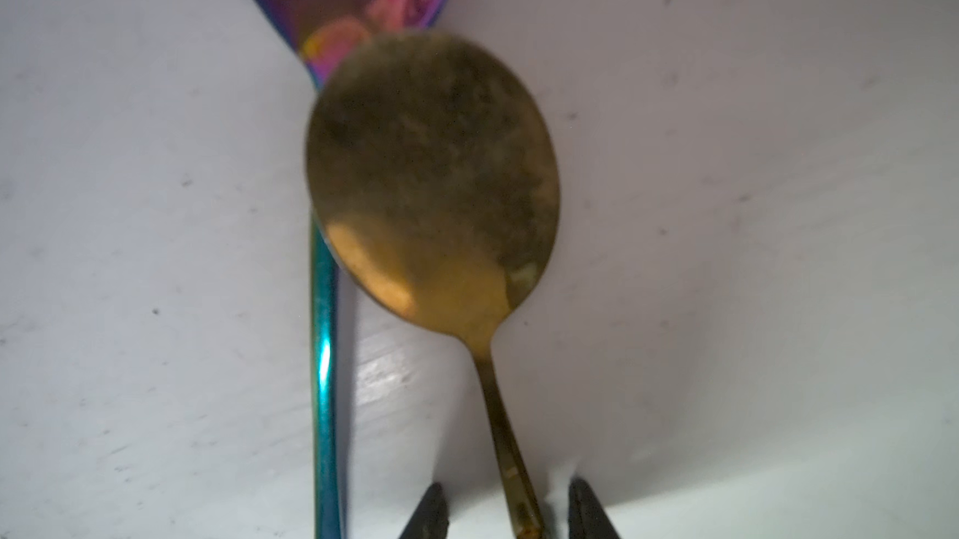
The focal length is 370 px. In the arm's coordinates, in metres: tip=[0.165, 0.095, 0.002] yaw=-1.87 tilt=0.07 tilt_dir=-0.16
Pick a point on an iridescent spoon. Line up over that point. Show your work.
Iridescent spoon: at (327, 4)
Where the gripper would land: (501, 501)
Gap right in the image ≈ -0.025 m
Gap up in the image ≈ 0.097 m
Image right, in the arm's axes = (cos(yaw), sin(yaw)) = (cos(-1.87), sin(-1.87)) = (-0.295, -0.956)
Image up, in the arm's axes = (-sin(yaw), cos(yaw)) = (0.956, -0.295)
Move = gap right × image right + gap up × image up = -0.025 × (-0.295, -0.956) + 0.097 × (0.956, -0.295) = (0.100, -0.005) m
Target = tip + move = (0.165, 0.095) + (0.100, -0.005) = (0.265, 0.090) m
Length of the move = √(0.100² + (-0.005)²) = 0.100 m
Lined up before moving (within 0.02 m)? 0.100 ≥ 0.02, so no
